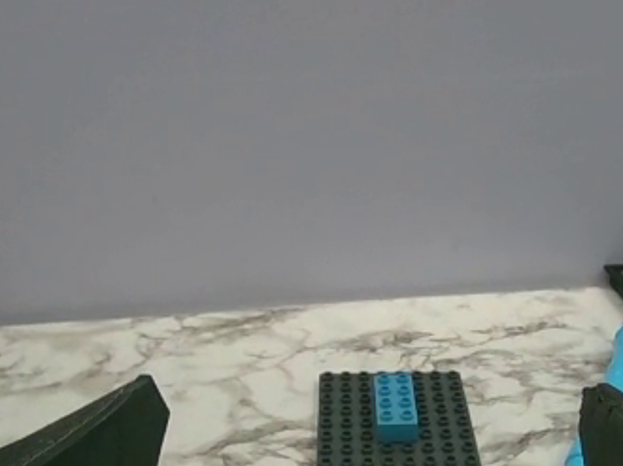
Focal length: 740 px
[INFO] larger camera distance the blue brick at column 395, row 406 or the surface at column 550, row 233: The surface at column 550, row 233
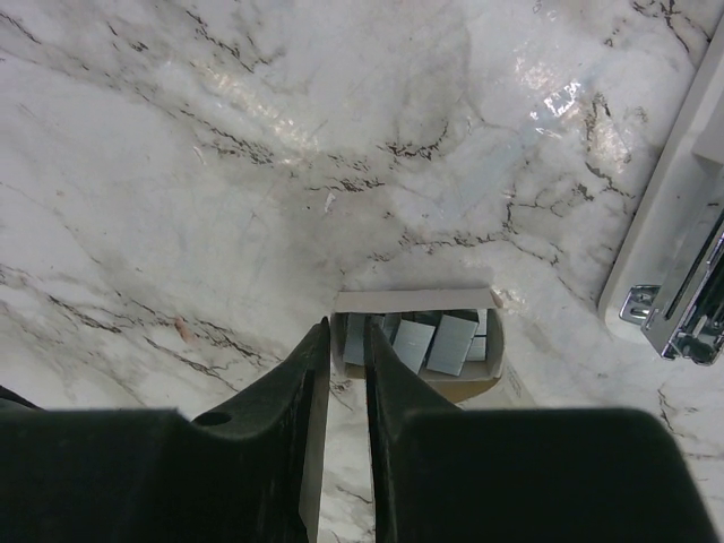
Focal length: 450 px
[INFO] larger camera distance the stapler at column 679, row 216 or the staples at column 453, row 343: The staples
